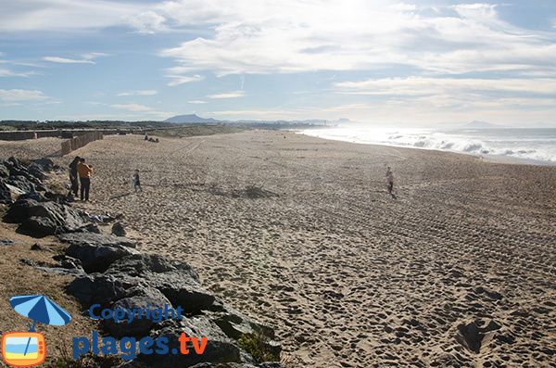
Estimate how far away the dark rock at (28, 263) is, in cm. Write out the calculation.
Edge pixels: (19, 259), (36, 265)
Real span ≈ 26.3 cm
Span in pixels = sqrt((36 - 19)^2 + (265 - 259)^2) = 18 px
Focal length ≈ 370 px
Depth = focal length * real span / span in pixels = 370 * 26.3 / 18 = 540.6 cm
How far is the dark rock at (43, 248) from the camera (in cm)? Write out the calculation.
Edge pixels: (30, 247), (52, 251)
Real span ≈ 38.6 cm
Span in pixels = sqrt((52 - 30)^2 + (251 - 247)^2) = 22 px
Depth = focal length * real span / span in pixels = 370 * 38.6 / 22 = 649.2 cm
